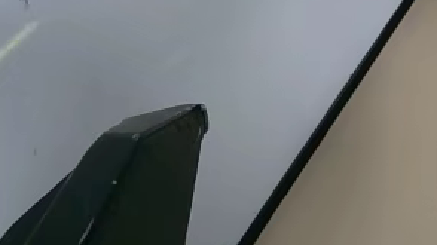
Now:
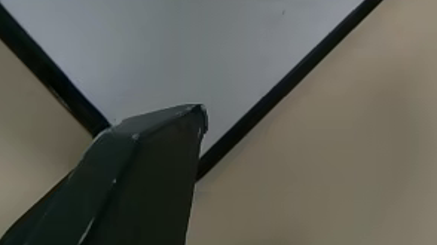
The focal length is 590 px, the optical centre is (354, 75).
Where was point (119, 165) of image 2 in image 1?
on the gripper
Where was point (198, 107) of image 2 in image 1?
on the gripper
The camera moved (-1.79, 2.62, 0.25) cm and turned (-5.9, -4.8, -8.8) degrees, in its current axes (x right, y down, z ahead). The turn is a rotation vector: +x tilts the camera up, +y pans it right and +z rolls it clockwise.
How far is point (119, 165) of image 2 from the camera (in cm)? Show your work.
In image 1: it moves with the camera, so can't triangulate
Estimated depth ≈ 7.1 cm
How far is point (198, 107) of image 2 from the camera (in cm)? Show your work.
In image 1: it moves with the camera, so can't triangulate
Estimated depth ≈ 10.5 cm
